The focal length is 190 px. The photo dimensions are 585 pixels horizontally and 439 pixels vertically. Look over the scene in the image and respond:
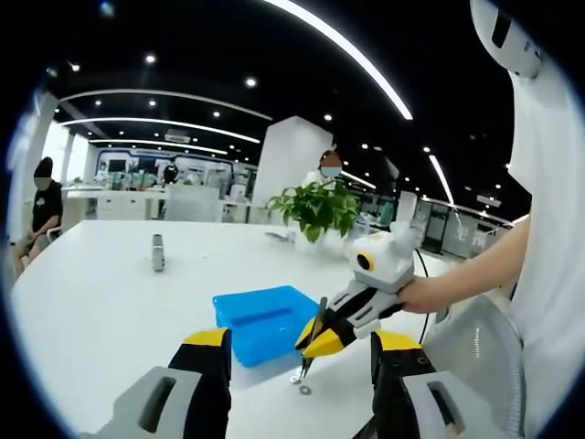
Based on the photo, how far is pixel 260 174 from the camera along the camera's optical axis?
136.90 inches

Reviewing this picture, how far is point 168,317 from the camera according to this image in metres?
0.26

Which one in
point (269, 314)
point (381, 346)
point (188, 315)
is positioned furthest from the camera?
point (269, 314)

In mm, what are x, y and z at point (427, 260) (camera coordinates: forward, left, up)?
(1246, -954, -168)

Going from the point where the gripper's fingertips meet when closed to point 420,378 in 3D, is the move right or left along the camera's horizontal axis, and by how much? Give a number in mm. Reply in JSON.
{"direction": "right", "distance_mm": 44}

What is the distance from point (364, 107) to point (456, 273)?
3024 mm

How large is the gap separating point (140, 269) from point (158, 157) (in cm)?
535.8

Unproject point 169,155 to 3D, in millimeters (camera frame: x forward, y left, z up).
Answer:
(3949, 3600, 2257)

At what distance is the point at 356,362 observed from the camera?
0.26 m

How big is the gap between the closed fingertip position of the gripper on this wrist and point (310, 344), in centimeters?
11.8

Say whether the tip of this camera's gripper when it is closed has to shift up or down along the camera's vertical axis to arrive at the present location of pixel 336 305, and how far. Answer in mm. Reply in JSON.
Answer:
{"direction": "down", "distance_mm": 32}

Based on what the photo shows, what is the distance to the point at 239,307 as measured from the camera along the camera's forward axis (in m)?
0.31

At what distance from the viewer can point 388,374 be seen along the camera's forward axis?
0.06 meters

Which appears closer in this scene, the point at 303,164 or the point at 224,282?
the point at 224,282

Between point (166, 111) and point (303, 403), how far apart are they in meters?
4.87

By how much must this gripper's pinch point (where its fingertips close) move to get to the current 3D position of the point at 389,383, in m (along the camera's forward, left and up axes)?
(-0.058, -0.033, -0.002)

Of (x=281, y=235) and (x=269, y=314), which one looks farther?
(x=281, y=235)

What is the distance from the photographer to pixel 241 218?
3.69 metres

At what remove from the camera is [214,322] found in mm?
290

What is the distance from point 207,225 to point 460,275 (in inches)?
43.17

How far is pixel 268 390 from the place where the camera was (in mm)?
185

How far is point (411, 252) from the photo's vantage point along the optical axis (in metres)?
0.21

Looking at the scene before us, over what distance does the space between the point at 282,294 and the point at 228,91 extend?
11.245 feet

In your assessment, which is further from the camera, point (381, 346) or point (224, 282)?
point (224, 282)

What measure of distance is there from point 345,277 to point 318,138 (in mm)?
3158

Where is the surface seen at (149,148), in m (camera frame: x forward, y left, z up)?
(3.606, 4.200, 2.462)

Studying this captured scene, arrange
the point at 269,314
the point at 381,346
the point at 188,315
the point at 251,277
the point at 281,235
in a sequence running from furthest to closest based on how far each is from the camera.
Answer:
the point at 281,235 > the point at 251,277 > the point at 269,314 > the point at 188,315 > the point at 381,346
